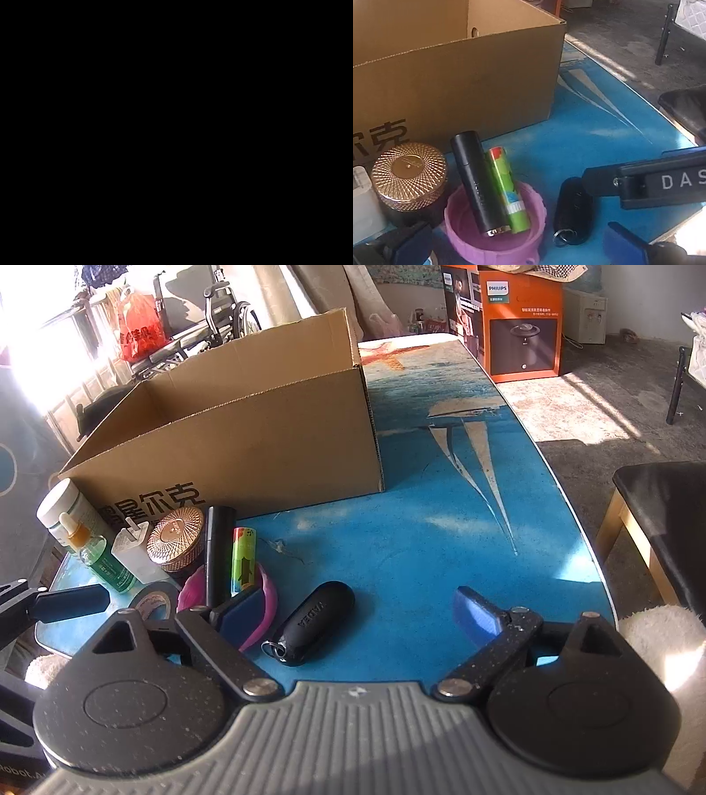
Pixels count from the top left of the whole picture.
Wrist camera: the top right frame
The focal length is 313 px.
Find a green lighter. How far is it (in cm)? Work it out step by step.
Pixel: (508, 190)
Edge pixels: (495, 146), (522, 231)
Span in pixels = sqrt((522 - 495)^2 + (231 - 146)^2) = 89 px
Real span: about 6.8 cm
Depth = focal length * real span / span in pixels = 313 * 6.8 / 89 = 23.9 cm
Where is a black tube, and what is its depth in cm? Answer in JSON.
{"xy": [479, 186], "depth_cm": 22.6}
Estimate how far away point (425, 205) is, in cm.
21.5
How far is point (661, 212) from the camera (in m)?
0.262
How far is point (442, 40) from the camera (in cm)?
44.1
